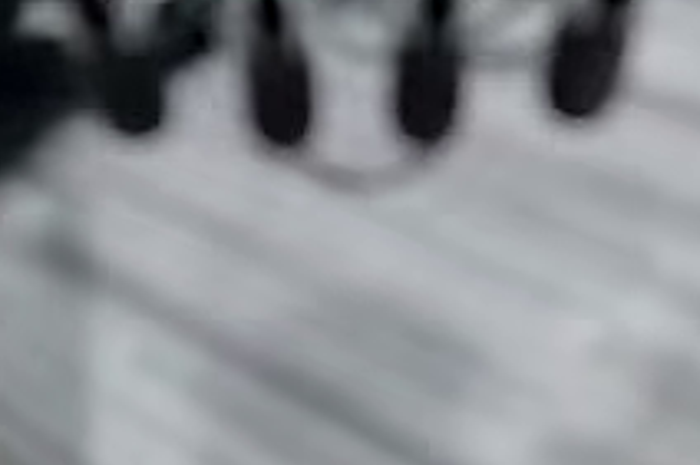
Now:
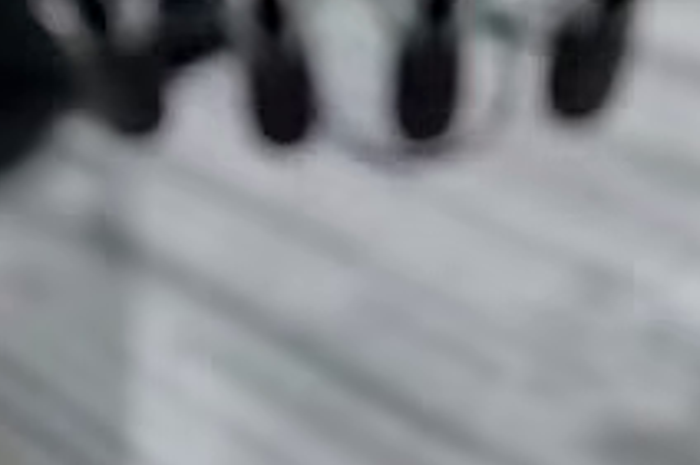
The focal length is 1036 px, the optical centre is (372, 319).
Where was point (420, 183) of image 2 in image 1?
[375, 202]
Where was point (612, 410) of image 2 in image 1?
[560, 428]
